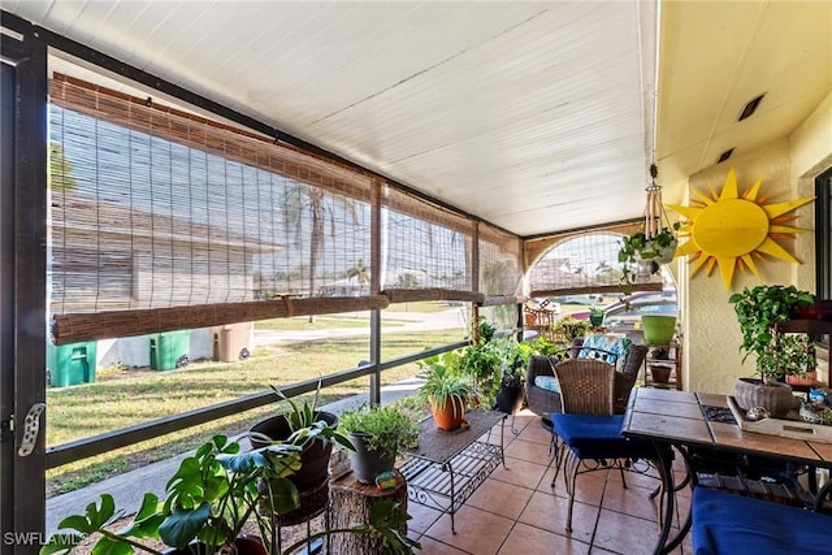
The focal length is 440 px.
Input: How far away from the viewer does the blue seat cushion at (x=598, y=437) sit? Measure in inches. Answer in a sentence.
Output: Relative to the camera, the blue seat cushion at (x=598, y=437) sits at a depth of 83.5in.
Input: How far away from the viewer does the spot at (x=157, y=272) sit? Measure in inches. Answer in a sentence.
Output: Relative to the camera, the spot at (x=157, y=272) sits at a depth of 61.8in.
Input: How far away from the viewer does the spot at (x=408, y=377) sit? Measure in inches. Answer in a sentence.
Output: Relative to the camera, the spot at (x=408, y=377) sits at a depth of 119.5in.
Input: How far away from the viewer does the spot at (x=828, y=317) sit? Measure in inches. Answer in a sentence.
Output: Relative to the camera, the spot at (x=828, y=317) sits at a depth of 68.4in.
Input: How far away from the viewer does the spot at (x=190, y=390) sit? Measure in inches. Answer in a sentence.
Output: Relative to the camera, the spot at (x=190, y=390) sits at a depth of 73.8in.
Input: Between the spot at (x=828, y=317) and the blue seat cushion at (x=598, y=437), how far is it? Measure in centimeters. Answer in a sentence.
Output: From the blue seat cushion at (x=598, y=437) to the spot at (x=828, y=317) it is 104.7cm.
